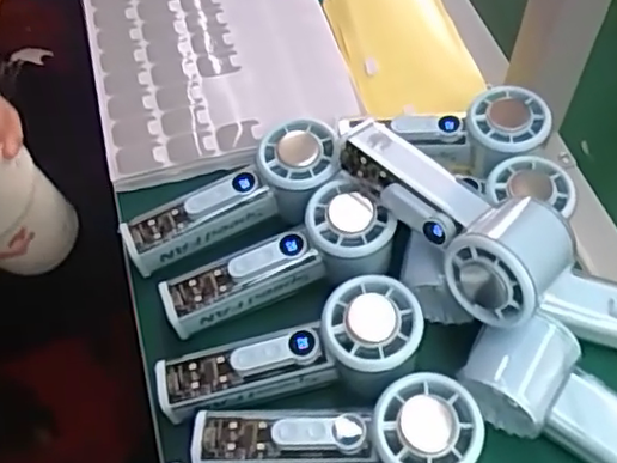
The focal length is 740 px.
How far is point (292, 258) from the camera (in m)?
0.442
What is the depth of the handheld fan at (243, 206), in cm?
48.8
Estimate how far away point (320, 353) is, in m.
0.403
